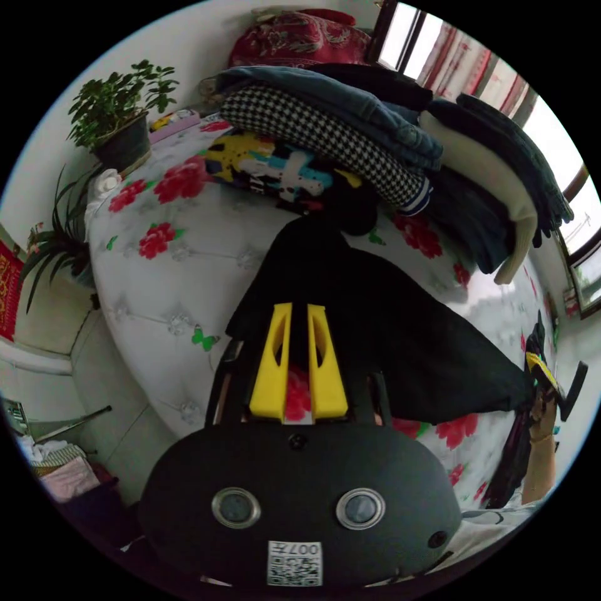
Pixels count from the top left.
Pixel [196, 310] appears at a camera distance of 23.3 cm.
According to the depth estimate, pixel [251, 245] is 28.0 cm from the camera.
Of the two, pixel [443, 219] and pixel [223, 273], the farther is pixel [443, 219].
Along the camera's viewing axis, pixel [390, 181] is 22.3 cm out.
